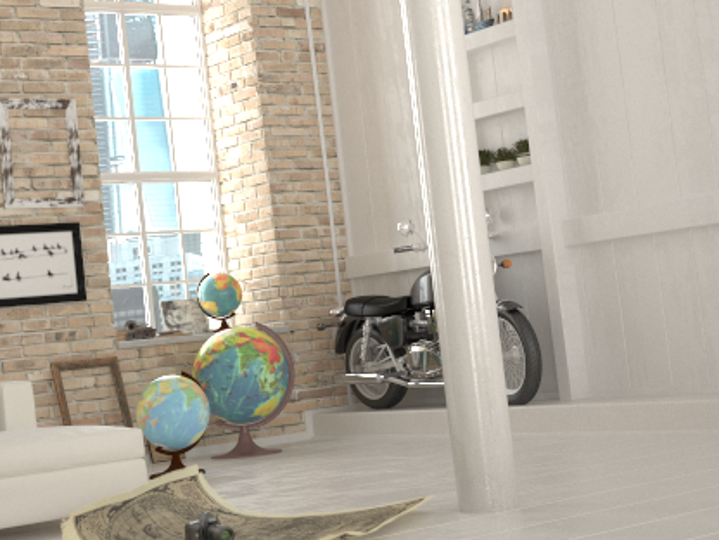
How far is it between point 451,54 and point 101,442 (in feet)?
7.52

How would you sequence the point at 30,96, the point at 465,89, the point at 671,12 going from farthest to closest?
1. the point at 30,96
2. the point at 671,12
3. the point at 465,89

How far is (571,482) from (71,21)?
17.6 ft

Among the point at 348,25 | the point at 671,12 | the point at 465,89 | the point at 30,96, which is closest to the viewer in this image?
the point at 465,89

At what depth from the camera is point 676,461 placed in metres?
7.31

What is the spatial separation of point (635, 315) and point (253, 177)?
10.7 ft

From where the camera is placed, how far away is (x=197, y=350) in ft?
35.8

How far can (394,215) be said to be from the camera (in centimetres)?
1145

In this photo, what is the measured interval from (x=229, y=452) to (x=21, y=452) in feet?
12.9

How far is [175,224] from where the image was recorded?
11.7 meters

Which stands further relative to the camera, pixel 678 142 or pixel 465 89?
pixel 678 142

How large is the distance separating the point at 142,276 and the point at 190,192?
795mm

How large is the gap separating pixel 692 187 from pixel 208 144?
4110 millimetres

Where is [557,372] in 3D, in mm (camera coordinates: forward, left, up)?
(10073, -1257, -656)

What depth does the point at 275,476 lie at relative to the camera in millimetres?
8521

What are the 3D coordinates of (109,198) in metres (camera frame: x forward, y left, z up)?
(11.36, 1.86, 0.53)

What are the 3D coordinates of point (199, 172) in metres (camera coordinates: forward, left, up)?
(11.87, 1.24, 0.76)

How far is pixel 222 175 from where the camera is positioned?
11898 millimetres

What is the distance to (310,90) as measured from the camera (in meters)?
11.8

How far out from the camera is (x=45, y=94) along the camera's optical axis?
33.9 ft

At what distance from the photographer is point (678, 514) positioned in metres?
5.49

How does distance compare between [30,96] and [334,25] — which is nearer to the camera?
[30,96]

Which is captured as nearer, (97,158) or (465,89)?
(465,89)
